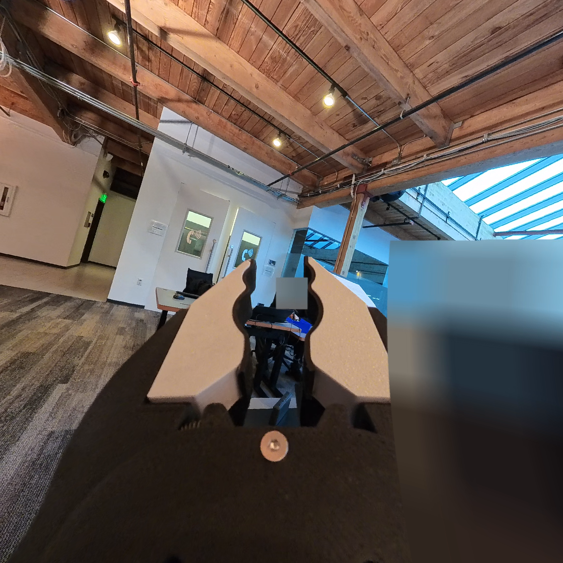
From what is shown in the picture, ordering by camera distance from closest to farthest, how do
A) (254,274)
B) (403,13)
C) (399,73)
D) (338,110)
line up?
(254,274), (403,13), (399,73), (338,110)

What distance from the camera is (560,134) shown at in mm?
1964

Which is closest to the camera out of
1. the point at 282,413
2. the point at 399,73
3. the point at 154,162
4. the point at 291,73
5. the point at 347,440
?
the point at 347,440

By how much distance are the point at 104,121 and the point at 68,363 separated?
538.6cm

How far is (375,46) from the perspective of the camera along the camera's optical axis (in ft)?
6.735

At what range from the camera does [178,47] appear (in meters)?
2.443

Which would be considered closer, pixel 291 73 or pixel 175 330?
pixel 175 330

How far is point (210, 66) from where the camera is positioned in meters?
2.560

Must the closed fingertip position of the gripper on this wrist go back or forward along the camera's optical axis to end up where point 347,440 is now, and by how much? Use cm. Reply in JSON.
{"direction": "back", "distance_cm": 10.2}

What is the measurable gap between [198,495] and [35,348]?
2.919 meters

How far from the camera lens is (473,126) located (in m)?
2.568

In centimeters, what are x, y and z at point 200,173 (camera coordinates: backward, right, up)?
(-435.9, -149.1, 199.9)

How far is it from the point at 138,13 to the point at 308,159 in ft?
9.355

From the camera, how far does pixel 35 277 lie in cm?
417.7

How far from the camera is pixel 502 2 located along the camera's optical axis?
1.676m

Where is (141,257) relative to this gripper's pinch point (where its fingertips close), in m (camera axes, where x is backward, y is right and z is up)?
(-3.959, -2.442, 0.397)

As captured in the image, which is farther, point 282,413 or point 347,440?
point 282,413

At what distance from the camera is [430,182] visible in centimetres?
302.6

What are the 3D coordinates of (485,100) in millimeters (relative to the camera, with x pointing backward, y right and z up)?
(-2381, 2059, 1825)

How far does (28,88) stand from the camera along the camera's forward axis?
353.5 centimetres

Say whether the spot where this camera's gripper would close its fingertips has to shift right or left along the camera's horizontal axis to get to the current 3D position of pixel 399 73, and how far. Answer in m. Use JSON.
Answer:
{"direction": "right", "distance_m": 1.112}

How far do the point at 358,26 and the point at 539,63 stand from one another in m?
1.534

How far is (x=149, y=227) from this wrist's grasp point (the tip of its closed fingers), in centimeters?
467.5

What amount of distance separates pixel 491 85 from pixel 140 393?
3523 millimetres

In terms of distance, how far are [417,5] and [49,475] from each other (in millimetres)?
3721

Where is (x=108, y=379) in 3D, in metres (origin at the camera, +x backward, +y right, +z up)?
(-1.876, -1.378, -0.779)

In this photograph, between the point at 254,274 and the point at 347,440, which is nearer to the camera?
the point at 347,440
